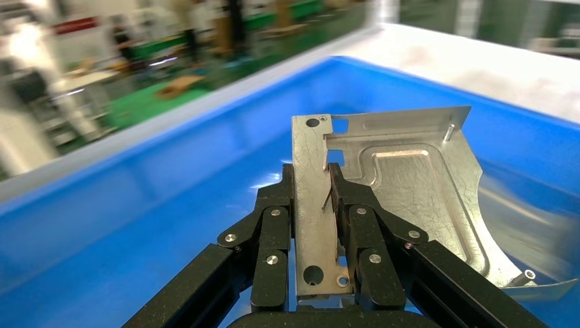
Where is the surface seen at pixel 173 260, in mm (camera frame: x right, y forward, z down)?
(-122, 307, 96)

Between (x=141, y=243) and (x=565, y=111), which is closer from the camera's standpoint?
(x=141, y=243)

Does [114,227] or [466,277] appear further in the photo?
[114,227]

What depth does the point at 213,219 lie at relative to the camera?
0.34 m

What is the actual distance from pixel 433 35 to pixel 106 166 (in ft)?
2.33

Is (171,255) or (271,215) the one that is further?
(171,255)

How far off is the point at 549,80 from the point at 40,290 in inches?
29.70

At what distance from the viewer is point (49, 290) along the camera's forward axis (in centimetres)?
29.1

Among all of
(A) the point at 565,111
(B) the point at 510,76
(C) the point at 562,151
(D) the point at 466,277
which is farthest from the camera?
(B) the point at 510,76

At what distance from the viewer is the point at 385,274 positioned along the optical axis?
0.294 ft

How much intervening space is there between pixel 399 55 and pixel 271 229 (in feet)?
2.07

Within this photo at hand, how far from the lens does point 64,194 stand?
11.93 inches

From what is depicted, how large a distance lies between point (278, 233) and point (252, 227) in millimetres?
11

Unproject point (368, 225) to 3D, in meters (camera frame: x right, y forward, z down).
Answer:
(0.029, 0.111, 0.022)

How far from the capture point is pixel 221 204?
35.8 cm

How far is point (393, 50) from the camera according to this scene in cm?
65.2

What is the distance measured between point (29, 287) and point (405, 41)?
769mm

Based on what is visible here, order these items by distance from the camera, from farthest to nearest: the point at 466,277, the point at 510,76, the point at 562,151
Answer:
the point at 510,76
the point at 562,151
the point at 466,277

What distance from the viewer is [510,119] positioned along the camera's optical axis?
32.2 cm

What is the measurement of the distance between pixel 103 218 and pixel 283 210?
29.9cm

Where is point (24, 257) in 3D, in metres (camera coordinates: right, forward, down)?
(-0.273, 0.302, 0.092)

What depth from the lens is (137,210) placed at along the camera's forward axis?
0.35 metres

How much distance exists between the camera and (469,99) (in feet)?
1.13
